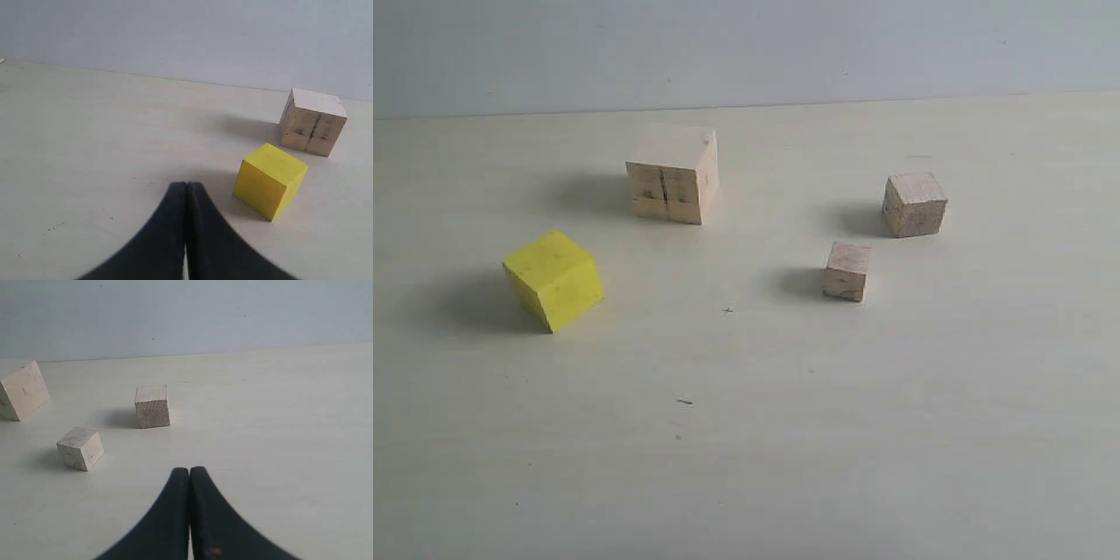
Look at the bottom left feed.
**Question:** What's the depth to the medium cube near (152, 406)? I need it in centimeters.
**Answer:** about 43.2 centimeters

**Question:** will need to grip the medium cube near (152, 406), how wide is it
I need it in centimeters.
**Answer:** about 5.0 centimeters

